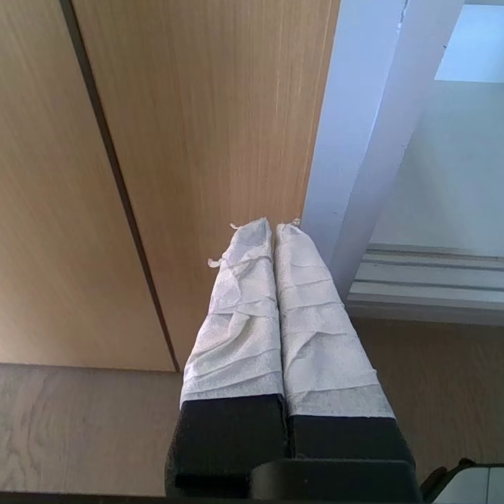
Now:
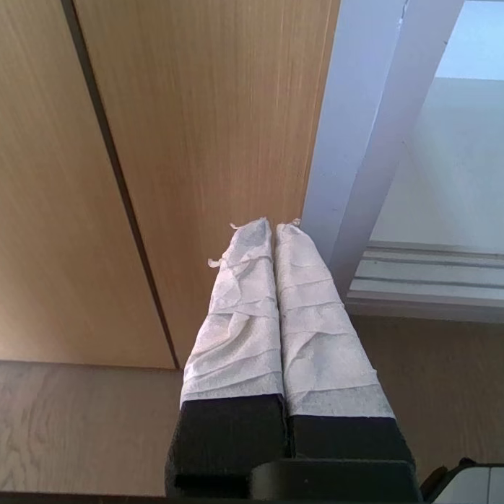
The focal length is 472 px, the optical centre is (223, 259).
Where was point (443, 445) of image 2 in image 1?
[444, 448]
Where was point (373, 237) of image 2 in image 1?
[373, 239]
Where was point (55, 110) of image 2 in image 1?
[55, 115]
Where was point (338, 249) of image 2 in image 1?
[338, 251]
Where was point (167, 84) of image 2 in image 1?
[167, 88]
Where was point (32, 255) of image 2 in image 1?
[32, 259]
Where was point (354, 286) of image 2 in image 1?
[355, 288]
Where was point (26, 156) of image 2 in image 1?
[26, 160]
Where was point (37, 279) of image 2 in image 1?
[37, 282]
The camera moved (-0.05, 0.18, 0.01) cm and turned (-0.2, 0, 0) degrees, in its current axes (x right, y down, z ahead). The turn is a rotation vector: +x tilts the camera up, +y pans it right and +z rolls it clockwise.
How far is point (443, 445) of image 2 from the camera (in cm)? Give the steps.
Match in image 1: (444, 448)
Lens distortion: small
Without the rotation = (444, 448) rotated by (0.2, 0, 0) degrees = (444, 446)
Shift in x = 444 - 443 = 1 px, too small to triangulate
Depth by eye ≈ 72.2 cm
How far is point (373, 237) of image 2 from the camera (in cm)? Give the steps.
Match in image 1: (373, 239)
Lens distortion: small
Without the rotation = (373, 239) rotated by (0.2, 0, 0) degrees = (373, 237)
Shift in x = 373 - 373 = 0 px, too small to triangulate
Depth by eye ≈ 85.0 cm
